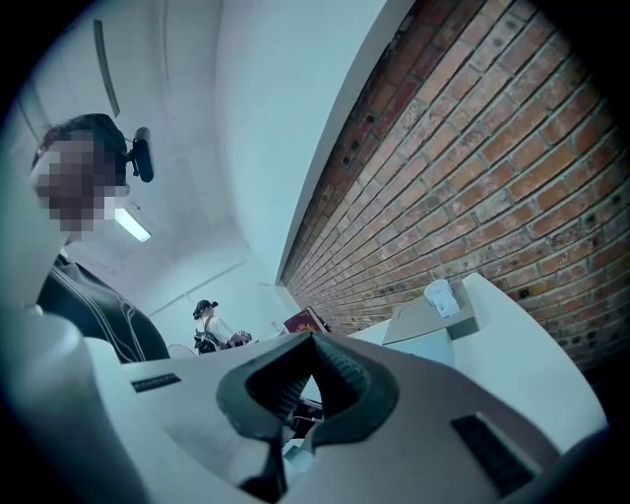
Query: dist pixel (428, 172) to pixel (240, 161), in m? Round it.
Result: 1.38 m
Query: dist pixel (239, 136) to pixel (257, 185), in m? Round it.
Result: 0.44 m
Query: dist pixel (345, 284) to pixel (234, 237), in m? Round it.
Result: 2.48 m
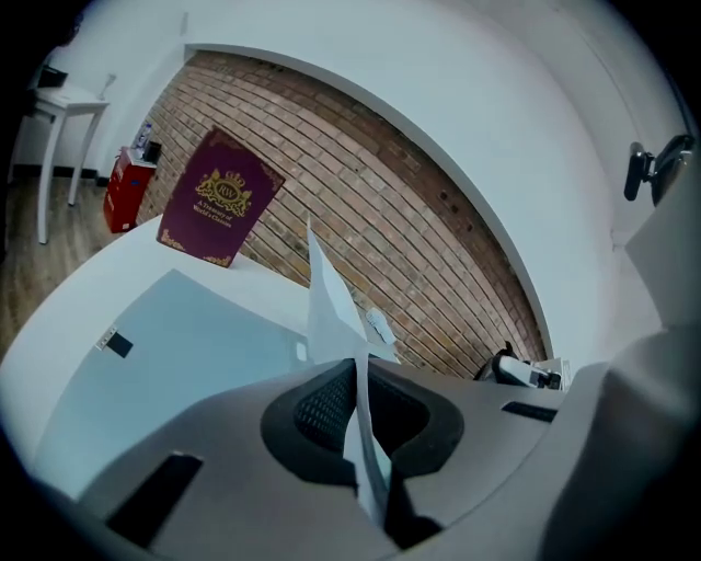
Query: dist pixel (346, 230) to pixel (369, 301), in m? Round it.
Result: 0.32 m
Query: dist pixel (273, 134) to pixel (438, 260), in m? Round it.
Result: 0.92 m
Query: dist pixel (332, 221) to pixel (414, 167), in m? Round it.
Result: 0.42 m
